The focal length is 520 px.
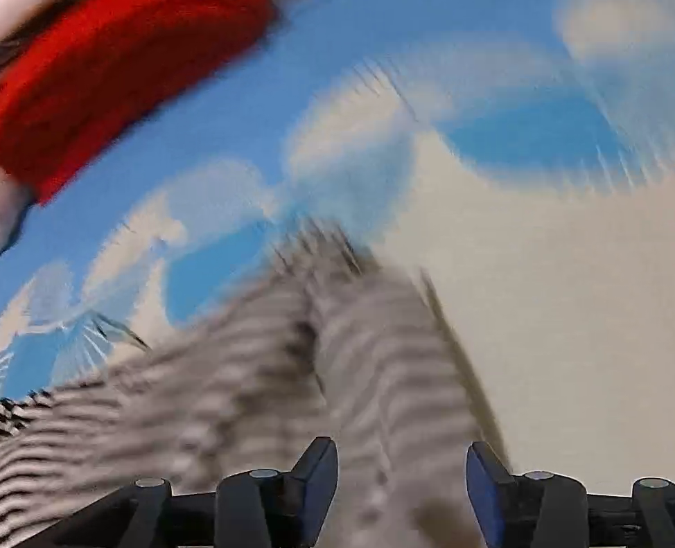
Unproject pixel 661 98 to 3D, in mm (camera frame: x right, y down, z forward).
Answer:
(238, -141, 322)

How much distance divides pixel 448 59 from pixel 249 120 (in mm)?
255

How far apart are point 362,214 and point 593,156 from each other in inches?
6.94

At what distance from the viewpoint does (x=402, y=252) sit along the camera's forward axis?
13.79 inches

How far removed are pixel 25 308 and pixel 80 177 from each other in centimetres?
31.2

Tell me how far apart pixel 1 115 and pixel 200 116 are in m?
0.420

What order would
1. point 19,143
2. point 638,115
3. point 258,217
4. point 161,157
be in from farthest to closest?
point 19,143 → point 161,157 → point 258,217 → point 638,115

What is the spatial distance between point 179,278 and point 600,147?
37.6cm

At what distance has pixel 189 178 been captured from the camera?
1.973 feet

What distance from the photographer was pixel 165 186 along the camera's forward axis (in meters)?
0.624

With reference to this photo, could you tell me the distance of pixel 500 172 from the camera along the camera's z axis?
35.3 cm

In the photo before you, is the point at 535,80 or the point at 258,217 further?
the point at 258,217

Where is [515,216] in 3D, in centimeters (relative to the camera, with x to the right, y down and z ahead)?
(11.4, -3.9, 32.1)

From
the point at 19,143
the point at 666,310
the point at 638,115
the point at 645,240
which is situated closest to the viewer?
the point at 666,310

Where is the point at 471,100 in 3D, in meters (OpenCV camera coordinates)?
(0.112, -0.153, 0.425)

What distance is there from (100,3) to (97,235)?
0.419 meters

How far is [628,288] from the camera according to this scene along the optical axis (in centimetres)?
25.1

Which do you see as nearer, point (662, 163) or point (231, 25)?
point (662, 163)

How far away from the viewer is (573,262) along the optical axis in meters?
0.279

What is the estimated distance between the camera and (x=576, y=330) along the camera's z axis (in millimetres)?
253

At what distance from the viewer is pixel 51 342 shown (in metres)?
0.553

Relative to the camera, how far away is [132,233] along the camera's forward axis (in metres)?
0.593

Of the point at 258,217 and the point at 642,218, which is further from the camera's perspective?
the point at 258,217
